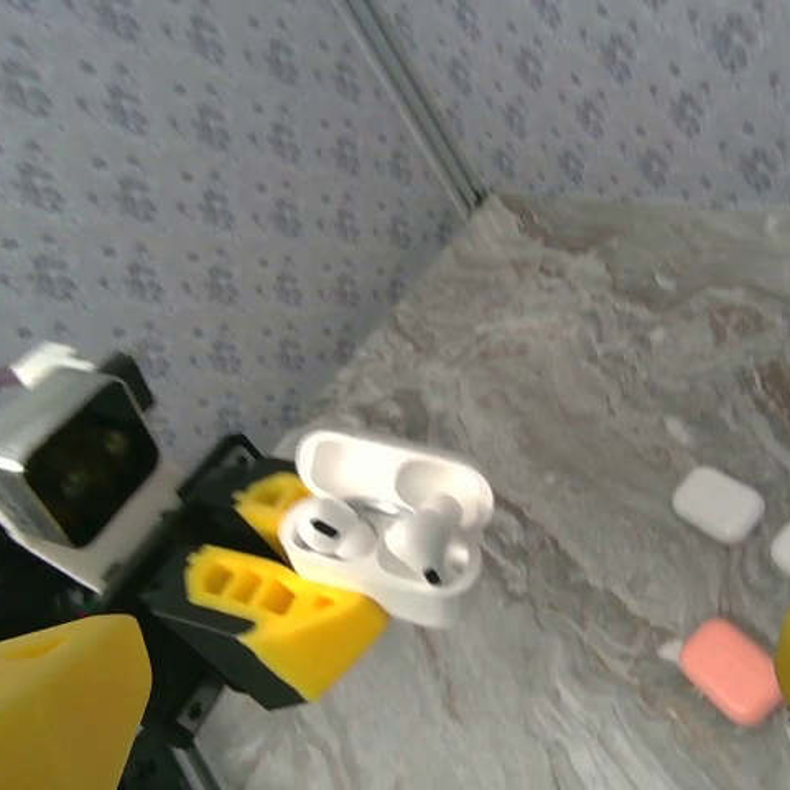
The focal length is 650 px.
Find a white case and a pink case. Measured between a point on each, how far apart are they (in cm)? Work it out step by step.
White case: pixel (718, 504), depth: about 45.1 cm
Pink case: pixel (731, 669), depth: about 38.4 cm
Gap in the image plane: about 9.0 cm
Depth gap = 45.1 - 38.4 = 6.7 cm
Distance = sqrt(gap in the image plane^2 + depth gap^2) = sqrt(9.0^2 + 6.7^2) = 11.2 cm
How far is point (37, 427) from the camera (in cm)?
18.0
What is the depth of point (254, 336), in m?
0.793
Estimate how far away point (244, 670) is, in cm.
19.5
